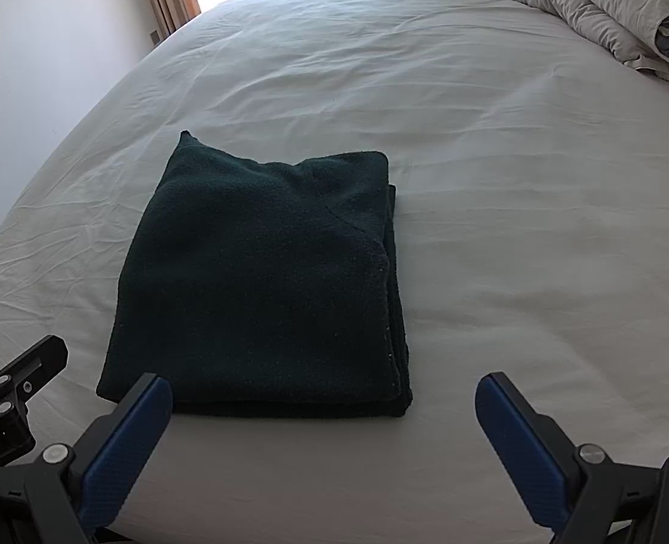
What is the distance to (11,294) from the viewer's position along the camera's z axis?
0.317 metres

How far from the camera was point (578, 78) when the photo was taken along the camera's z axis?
0.488 m

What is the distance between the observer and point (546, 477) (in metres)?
0.064

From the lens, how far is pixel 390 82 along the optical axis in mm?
486

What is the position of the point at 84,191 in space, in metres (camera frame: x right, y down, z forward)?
(-0.335, -0.107, 0.407)

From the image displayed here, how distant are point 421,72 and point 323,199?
35.9 centimetres

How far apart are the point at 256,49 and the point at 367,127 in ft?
1.361

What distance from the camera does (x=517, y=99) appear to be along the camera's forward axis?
441 millimetres

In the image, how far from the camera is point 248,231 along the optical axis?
10.79 inches

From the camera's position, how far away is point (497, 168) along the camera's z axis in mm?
352

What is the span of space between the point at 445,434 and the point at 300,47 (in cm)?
69.3

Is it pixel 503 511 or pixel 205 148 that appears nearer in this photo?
pixel 503 511

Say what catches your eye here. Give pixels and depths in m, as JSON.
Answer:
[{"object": "dark green garment", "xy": [260, 283], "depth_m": 0.246}, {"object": "bed", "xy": [532, 241], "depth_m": 0.291}]

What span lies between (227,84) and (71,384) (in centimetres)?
51.0

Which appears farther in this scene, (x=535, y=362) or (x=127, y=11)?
(x=127, y=11)

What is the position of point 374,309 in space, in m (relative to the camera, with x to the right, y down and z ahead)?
(0.023, 0.022, 0.218)

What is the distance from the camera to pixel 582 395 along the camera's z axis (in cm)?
20.6
